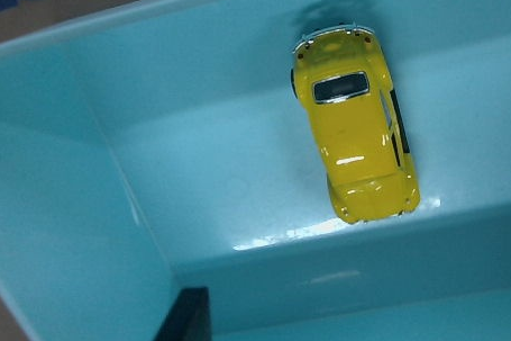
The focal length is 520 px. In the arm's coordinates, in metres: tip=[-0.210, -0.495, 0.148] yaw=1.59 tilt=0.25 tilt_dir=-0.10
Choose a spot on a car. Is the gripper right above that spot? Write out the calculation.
Car: at (341, 84)
Spot straight below the gripper: (353, 158)
Error right in the picture ≈ -0.005 m
Error up in the picture ≈ 0.038 m
Picture right, in the arm's axes = (cos(yaw), sin(yaw)) = (cos(1.59), sin(1.59)) = (-0.019, 1.000)
Picture up, in the arm's axes = (-sin(yaw), cos(yaw)) = (-1.000, -0.019)
Move = error right · picture right + error up · picture up = -0.005 · (-0.019, 1.000) + 0.038 · (-1.000, -0.019) = (-0.038, -0.006) m
Target = tip + move = (-0.210, -0.495) + (-0.038, -0.006) = (-0.248, -0.501) m
Length of the move = √((-0.038)² + (-0.006)²) = 0.038 m
Lined up (within 0.02 m)? 0.038 ≥ 0.02, so no
